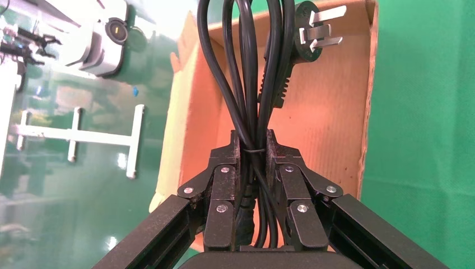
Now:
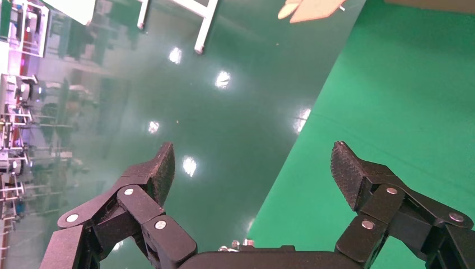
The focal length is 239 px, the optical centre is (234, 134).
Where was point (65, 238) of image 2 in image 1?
on the gripper
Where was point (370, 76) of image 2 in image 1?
hidden
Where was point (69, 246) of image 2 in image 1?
on the gripper
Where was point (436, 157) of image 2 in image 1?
out of view
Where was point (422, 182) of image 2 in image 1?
out of view
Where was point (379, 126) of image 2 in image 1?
out of view
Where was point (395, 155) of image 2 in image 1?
out of view
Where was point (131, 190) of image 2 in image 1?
on the gripper
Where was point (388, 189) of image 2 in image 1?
on the gripper
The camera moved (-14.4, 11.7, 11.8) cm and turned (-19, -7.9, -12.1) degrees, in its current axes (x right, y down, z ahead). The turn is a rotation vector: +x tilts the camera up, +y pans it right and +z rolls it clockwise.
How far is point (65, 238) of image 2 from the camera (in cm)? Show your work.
In image 1: it moves with the camera, so can't triangulate
Depth ≈ 8.2 cm
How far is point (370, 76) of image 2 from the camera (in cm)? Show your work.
In image 1: hidden, so can't triangulate
Depth ≈ 26.7 cm
